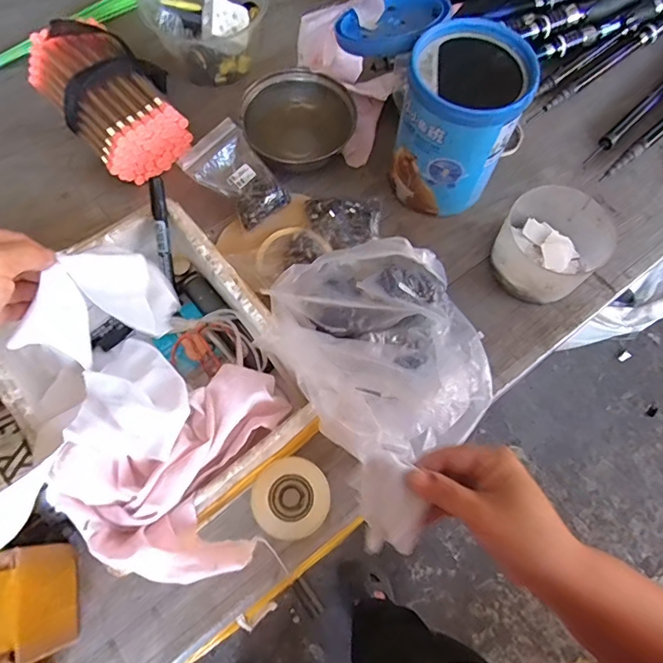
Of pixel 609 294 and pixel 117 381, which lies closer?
pixel 117 381

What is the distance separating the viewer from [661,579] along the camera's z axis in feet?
3.962

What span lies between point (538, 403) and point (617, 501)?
0.304m

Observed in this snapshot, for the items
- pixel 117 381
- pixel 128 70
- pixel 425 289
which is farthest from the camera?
pixel 128 70

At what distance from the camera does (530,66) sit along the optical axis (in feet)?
1.649

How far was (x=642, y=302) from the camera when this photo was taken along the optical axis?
1.061 m

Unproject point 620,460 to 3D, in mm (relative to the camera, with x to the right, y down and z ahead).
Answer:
(767, 342, 1308)

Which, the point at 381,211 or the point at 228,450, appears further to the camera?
the point at 381,211

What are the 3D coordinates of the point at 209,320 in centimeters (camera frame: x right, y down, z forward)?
(-12.7, -1.1, 51.4)

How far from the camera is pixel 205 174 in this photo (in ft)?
1.925

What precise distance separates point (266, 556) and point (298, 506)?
7.9 centimetres

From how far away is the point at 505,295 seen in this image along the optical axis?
0.587m

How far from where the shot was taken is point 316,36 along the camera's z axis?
586 millimetres

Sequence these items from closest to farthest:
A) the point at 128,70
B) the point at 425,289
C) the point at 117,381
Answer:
the point at 117,381
the point at 425,289
the point at 128,70

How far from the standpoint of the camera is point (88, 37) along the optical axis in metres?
0.614

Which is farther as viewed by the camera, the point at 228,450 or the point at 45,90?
the point at 45,90

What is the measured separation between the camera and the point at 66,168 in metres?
0.621

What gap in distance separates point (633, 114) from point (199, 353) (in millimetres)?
683

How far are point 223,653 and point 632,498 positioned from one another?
1069 mm

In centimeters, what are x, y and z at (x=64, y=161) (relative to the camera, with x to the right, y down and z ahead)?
(-33.8, -21.6, 62.4)

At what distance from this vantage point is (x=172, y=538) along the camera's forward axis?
0.394 m

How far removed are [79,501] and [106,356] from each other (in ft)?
0.554

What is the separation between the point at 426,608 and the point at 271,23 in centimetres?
124.9
